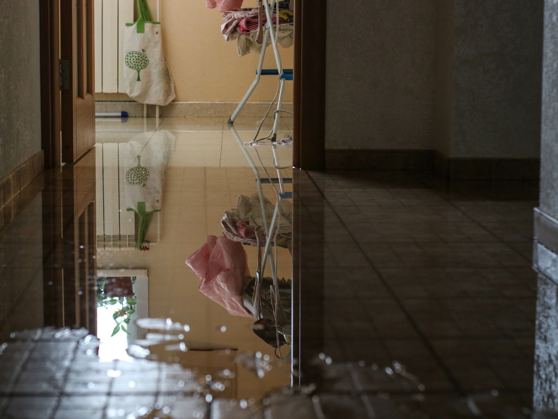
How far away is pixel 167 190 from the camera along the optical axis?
2915 mm

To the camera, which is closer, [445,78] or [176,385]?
[176,385]

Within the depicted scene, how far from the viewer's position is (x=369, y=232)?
7.17 ft

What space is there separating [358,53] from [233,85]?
306 centimetres

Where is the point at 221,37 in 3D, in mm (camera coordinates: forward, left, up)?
(6309, 481, 1429)

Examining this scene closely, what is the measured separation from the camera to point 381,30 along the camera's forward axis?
11.2ft

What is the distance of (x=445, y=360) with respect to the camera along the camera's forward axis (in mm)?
1238

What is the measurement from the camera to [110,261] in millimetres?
1893

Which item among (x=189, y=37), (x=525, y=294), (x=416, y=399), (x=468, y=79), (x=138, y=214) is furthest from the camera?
(x=189, y=37)

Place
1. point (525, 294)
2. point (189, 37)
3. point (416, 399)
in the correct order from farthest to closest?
point (189, 37)
point (525, 294)
point (416, 399)

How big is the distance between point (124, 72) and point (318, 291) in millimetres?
4918

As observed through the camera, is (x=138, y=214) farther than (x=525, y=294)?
Yes

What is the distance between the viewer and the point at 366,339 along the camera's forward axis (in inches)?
52.5

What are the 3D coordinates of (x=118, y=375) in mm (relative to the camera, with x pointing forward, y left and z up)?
(1159, 246, -255)

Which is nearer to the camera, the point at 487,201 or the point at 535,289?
the point at 535,289

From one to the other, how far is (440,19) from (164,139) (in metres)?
1.95

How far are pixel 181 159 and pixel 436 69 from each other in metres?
1.30

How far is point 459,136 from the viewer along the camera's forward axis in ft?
10.6

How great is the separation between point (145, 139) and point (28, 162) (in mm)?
1682

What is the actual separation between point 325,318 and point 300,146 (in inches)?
82.3

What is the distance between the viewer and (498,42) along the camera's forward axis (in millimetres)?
3177

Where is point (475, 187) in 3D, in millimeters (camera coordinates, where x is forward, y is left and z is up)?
(3040, -789, 89)

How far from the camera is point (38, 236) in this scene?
2.09 meters
